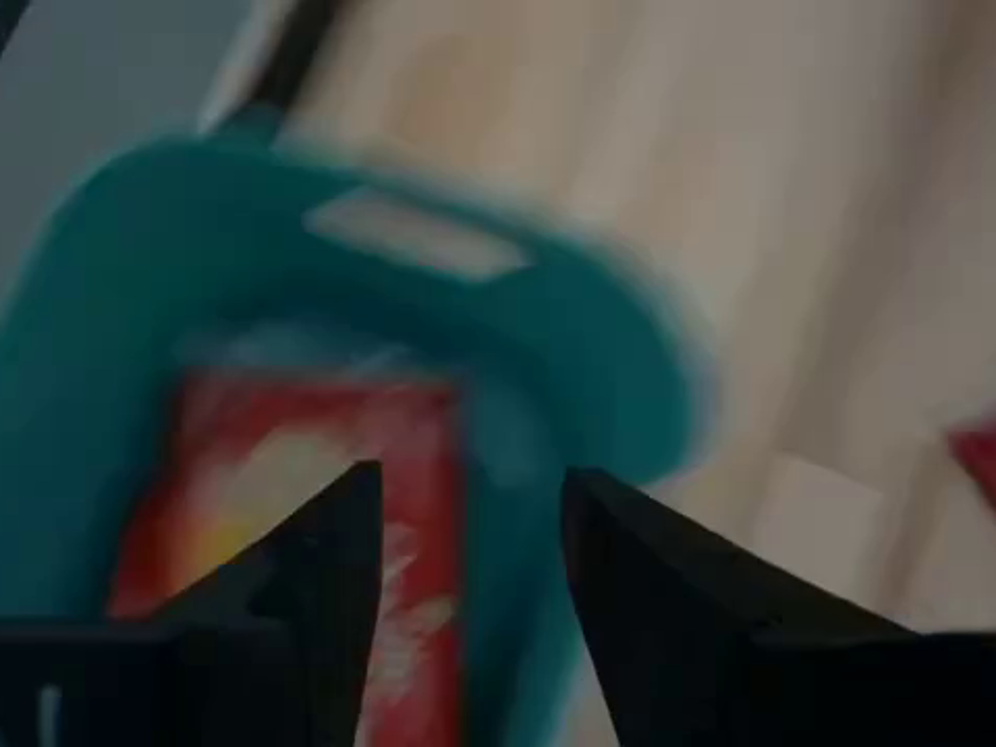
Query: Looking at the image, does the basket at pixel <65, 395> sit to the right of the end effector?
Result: Nope.
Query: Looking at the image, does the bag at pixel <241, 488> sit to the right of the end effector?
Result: Nope.
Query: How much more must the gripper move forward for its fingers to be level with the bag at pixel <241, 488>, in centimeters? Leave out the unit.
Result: 10.5
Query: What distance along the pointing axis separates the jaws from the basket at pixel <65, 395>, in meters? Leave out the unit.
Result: 0.090
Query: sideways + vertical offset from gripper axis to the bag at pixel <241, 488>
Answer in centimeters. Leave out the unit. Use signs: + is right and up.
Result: -7.2, -5.7
